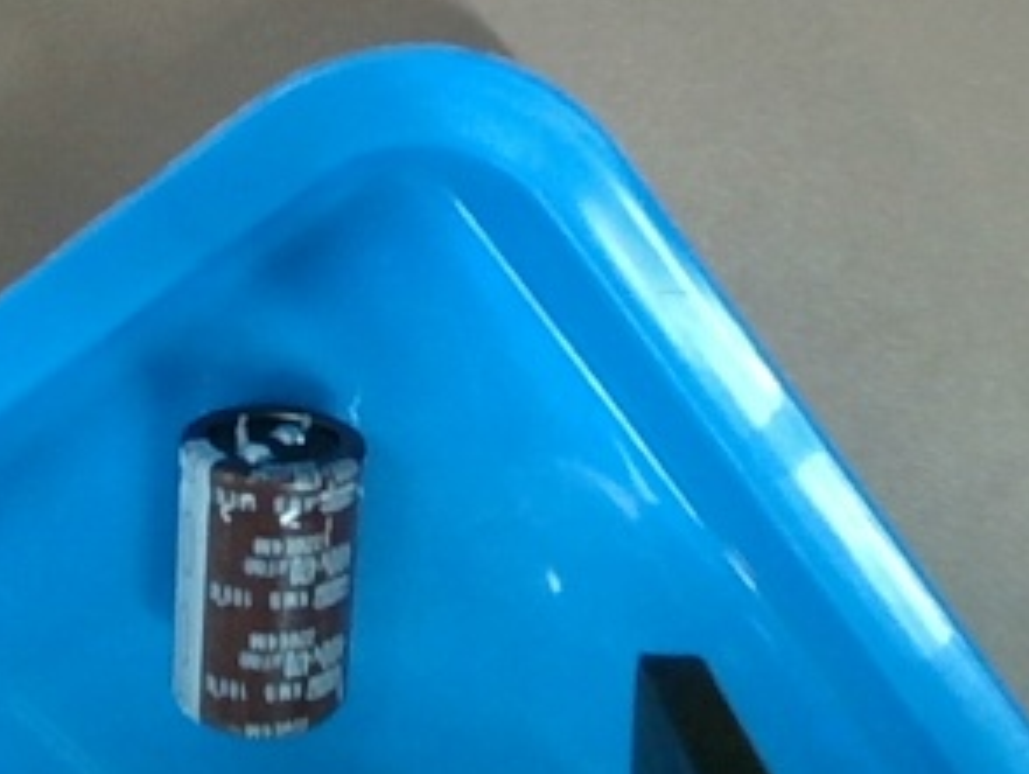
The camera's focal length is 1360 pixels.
Give me the longest visible dimension of the capacitor. Measure in mm. Just the number.
52
How wide must the gripper open to fit around the capacitor (mm)? Just the number.
28
